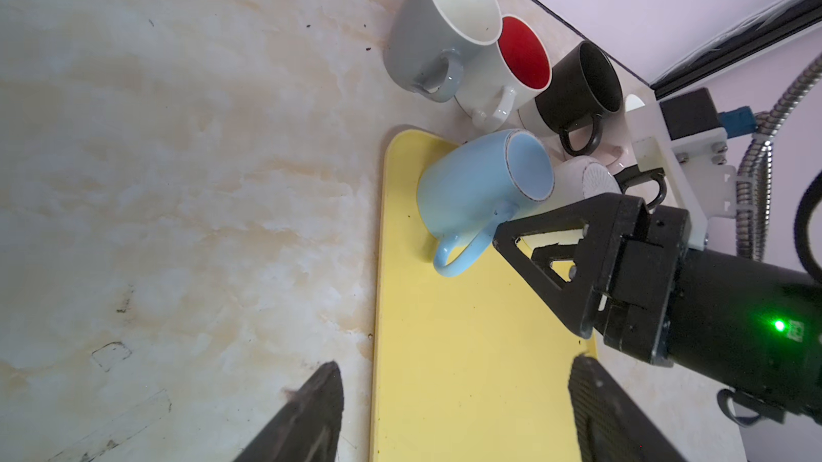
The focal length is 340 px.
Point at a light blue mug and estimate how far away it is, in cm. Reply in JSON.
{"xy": [489, 181], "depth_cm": 25.9}
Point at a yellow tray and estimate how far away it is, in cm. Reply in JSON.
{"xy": [475, 351], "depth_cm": 31.1}
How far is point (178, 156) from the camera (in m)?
0.221
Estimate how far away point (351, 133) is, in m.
0.301
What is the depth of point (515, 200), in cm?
25.4
